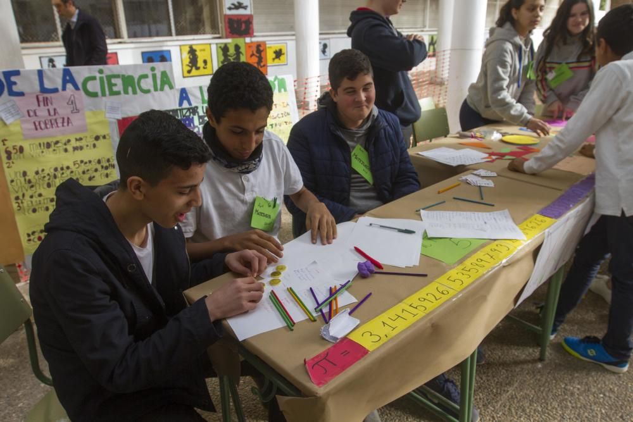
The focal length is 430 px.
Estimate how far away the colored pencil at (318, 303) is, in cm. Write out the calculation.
Opposite edges: (309, 287), (327, 323)
Actual size parallel to the image plane ≈ 9.5 cm
Size in the image = √((327 - 309)² + (323 - 287)²) = 40 px
Distance from the camera = focal length · actual size / size in the image = 430 · 9.5 / 40 = 102.1 cm
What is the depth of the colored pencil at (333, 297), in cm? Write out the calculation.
Opposite edges: (315, 311), (352, 280)
Actual size parallel to the image plane ≈ 11.7 cm
Size in the image = √((352 - 315)² + (311 - 280)²) = 48 px
Distance from the camera = focal length · actual size / size in the image = 430 · 11.7 / 48 = 104.8 cm
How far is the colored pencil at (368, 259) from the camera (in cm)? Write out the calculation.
Opposite edges: (354, 246), (383, 269)
Actual size parallel to the image plane ≈ 10.5 cm
Size in the image = √((383 - 354)² + (269 - 246)²) = 37 px
Distance from the camera = focal length · actual size / size in the image = 430 · 10.5 / 37 = 122.0 cm
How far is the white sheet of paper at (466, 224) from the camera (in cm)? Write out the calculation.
Opposite edges: (422, 223), (516, 225)
Actual size parallel to the image plane ≈ 31.1 cm
Size in the image = √((516 - 422)² + (225 - 223)²) = 94 px
Distance from the camera = focal length · actual size / size in the image = 430 · 31.1 / 94 = 142.3 cm
